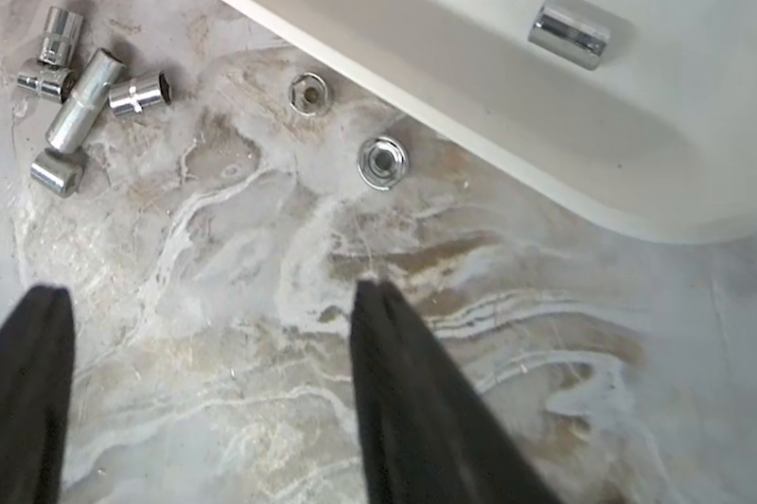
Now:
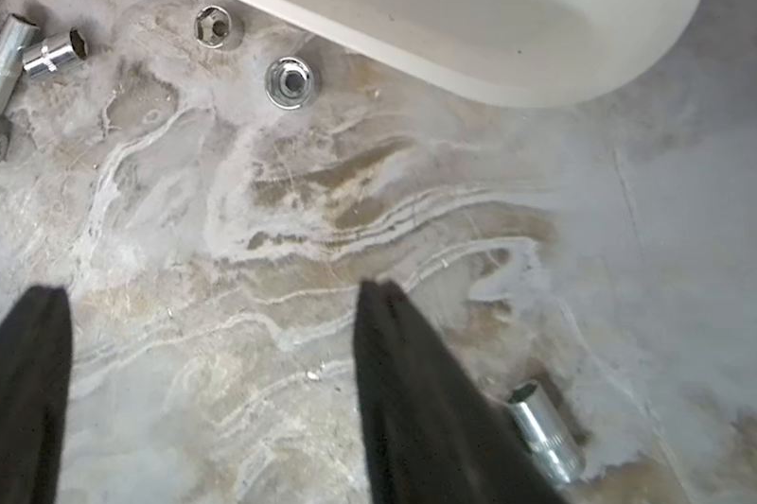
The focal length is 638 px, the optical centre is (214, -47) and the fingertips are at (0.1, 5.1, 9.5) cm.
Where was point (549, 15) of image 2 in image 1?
[656, 135]
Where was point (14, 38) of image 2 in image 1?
[102, 73]
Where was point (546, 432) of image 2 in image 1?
out of view
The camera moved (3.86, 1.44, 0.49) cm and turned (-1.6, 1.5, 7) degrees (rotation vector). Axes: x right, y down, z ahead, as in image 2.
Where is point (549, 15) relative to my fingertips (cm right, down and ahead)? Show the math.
Same point in image 1: (656, 135)
Lens distortion: small
Without the rotation = (656, 135) rotated by (1.6, -1.5, -7) degrees = (646, 60)
Parallax in x = 646 - 549 = 97 px
Pixels from centre = 646 - 214 = 432 px
Depth = (focal length · move right - pixels from centre · move ahead) / parallax = (638 · 3.86 - 432 · 0.49) / 97 = (2462.68 - 211.68) / 97 = 2251 / 97 = 23.2 cm
Right of the camera ≈ 12.2 cm
Down from the camera ≈ 2.1 cm
Offset = (right, down, depth) - fingertips = (12.2, 2.1, 23.2) - (0.1, 5.1, 9.5) = (12.1, -3.0, 13.7) cm
Would closing now pinch that exact spot? no
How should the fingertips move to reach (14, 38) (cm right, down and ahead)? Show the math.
Same point in image 1: (102, 73)
Lens distortion: small
Without the rotation = (102, 73) rotated by (1.6, -1.5, -7) degrees = (100, 69)
Parallax in x = 100 - 14 = 86 px
Pixels from centre = 100 - 214 = -114 px
Depth = (focal length · move right - pixels from centre · move ahead) / parallax = (638 · 3.86 - (-114) · 0.49) / 86 = (2462.68 - (-55.86)) / 86 = 2518.54 / 86 = 29.3 cm
Right of the camera ≈ -9.2 cm
Down from the camera ≈ 3.6 cm
Offset = (right, down, depth) - fingertips = (-9.2, 3.6, 29.3) - (0.1, 5.1, 9.5) = (-9.3, -1.5, 19.8) cm
Would closing now pinch that exact spot? no
